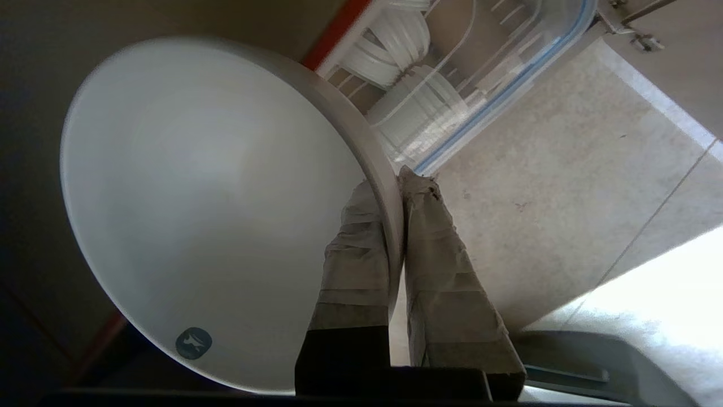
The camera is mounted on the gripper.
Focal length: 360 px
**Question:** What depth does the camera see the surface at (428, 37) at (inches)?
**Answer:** 12.9 in

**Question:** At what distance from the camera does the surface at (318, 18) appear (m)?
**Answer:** 0.176 m

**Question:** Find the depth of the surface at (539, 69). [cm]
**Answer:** 32.6 cm

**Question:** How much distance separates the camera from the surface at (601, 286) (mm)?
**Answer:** 617 mm

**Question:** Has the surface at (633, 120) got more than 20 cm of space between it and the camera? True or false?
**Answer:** true

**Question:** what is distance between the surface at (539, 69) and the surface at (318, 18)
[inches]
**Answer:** 9.3 in

